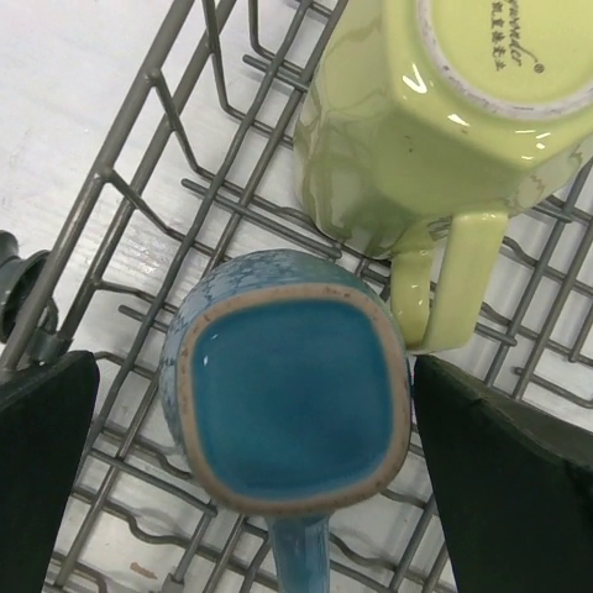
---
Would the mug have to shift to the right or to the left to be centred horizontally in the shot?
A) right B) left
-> B
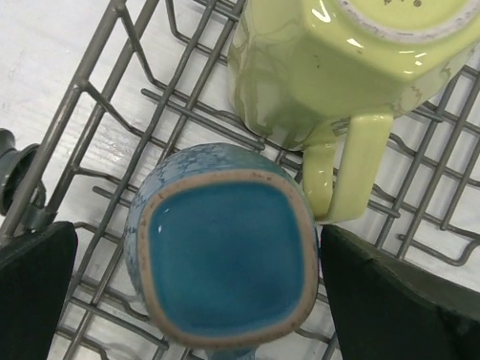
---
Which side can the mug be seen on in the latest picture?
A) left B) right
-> B
